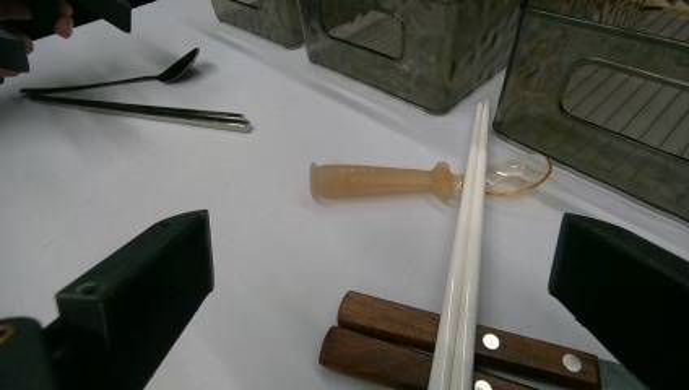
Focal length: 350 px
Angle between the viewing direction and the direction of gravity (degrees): 43
